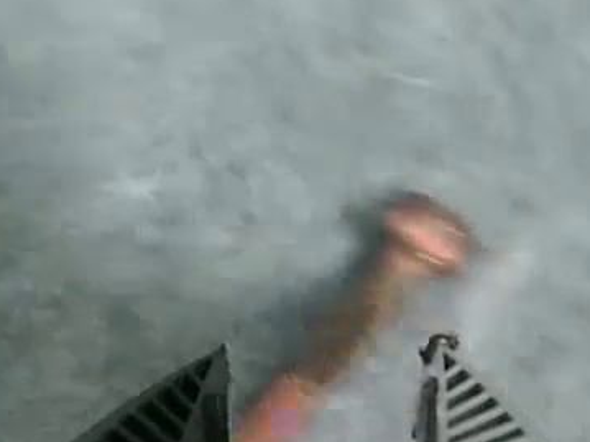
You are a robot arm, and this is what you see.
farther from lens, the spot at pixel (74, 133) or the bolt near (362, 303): The spot at pixel (74, 133).
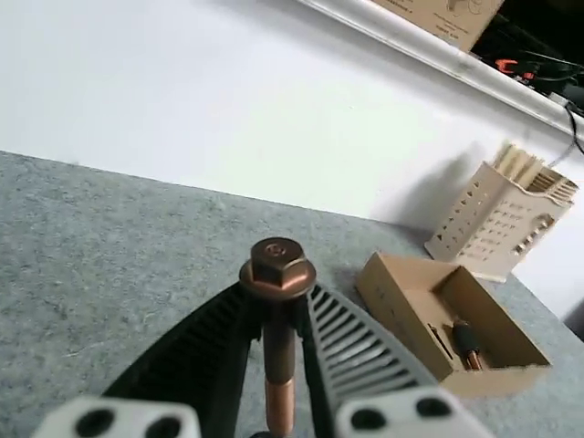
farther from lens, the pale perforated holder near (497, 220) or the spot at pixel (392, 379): The pale perforated holder near (497, 220).
